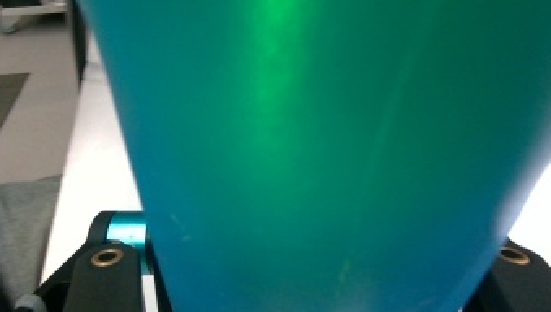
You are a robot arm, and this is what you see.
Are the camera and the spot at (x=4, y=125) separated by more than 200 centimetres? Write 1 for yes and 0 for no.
0
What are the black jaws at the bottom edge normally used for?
They are normally used for gripping and holding objects.
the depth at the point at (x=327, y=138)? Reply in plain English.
The point at (x=327, y=138) sits 4.2 centimetres from the camera.
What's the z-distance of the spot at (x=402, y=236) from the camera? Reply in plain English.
In this image, the depth of the spot at (x=402, y=236) is roughly 5.1 centimetres.
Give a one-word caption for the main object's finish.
Glossy
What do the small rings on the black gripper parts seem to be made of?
They seem to be made of a brass-coloured metal.
